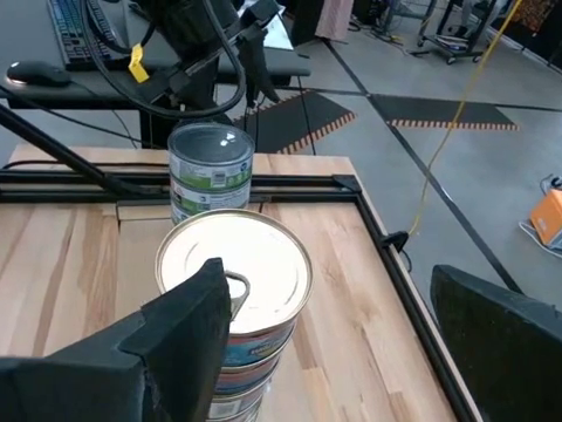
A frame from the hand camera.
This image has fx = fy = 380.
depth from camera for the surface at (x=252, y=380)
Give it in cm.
22.8
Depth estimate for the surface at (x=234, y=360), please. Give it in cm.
20.1
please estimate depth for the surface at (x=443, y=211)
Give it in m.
2.380
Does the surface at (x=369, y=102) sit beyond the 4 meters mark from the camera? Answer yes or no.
no
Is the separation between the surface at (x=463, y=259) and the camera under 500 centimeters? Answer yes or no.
yes
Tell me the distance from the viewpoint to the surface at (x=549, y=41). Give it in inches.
200.6
